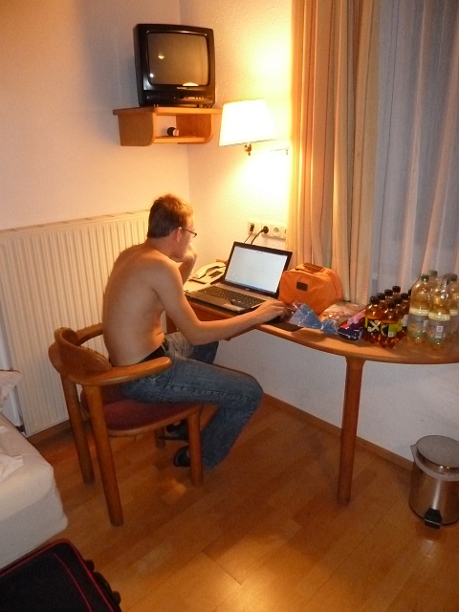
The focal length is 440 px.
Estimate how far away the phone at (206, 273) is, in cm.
249.7
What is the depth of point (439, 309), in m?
1.590
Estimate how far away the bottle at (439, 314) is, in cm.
163.0
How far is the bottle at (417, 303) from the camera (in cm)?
167.2
